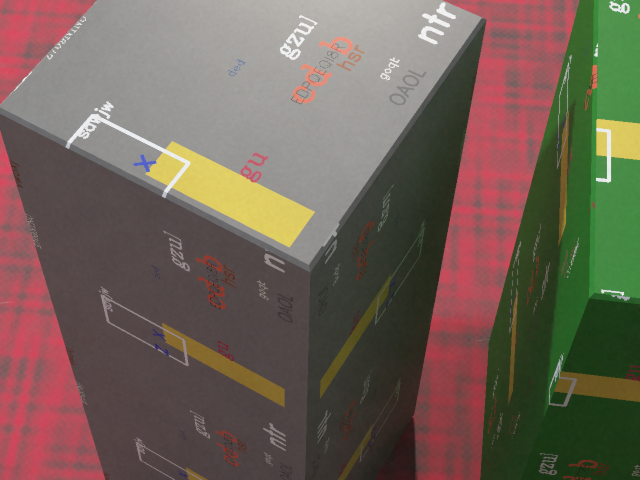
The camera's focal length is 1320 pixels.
Which is at less depth: pixel (504, 150) or pixel (268, 403)?
Answer:
pixel (268, 403)
Determine whether pixel (100, 291) or pixel (48, 37) is closer to the camera.
Answer:
pixel (100, 291)
i need the depth for pixel (335, 274)
No need to be exact.
Answer:
10 inches
